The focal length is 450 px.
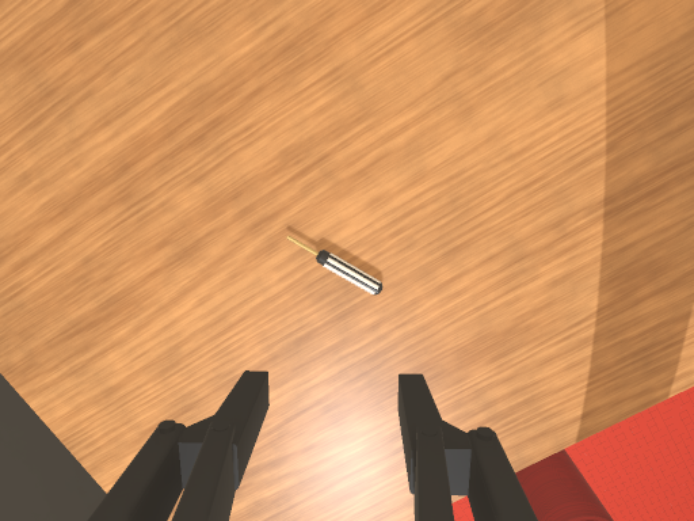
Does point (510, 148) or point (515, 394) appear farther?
point (515, 394)

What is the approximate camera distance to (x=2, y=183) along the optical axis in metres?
0.434

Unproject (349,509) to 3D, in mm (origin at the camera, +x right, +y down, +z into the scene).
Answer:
(2, 287, 524)

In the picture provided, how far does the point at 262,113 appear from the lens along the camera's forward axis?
41.5cm

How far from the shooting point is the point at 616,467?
141.3 centimetres

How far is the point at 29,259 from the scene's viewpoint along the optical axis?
45.3cm

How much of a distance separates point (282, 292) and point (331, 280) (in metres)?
0.051

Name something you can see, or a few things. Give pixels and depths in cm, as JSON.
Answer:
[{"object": "screwdriver", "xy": [343, 269], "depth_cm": 43.6}]

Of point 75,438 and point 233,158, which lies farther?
point 75,438

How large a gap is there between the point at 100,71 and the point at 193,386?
0.319 m

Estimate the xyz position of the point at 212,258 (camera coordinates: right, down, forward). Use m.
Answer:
(-0.134, -0.002, 0.450)

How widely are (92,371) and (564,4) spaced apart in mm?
575

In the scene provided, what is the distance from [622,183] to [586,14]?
154 mm

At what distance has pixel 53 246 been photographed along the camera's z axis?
0.449 meters

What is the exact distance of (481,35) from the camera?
1.300 ft

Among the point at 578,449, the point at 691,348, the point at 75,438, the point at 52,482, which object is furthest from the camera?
the point at 578,449

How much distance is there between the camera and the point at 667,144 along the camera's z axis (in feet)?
1.370

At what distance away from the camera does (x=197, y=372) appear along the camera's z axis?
1.582 ft
